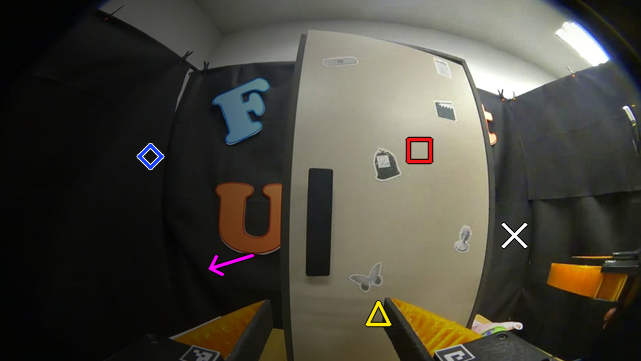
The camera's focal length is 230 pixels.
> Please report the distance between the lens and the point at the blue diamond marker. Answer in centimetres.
35.1 centimetres
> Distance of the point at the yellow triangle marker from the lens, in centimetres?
15.4 centimetres
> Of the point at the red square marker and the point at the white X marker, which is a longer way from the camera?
The point at the white X marker
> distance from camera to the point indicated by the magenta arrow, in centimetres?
36.2 centimetres
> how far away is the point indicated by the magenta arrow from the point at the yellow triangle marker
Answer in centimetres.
34.0 centimetres
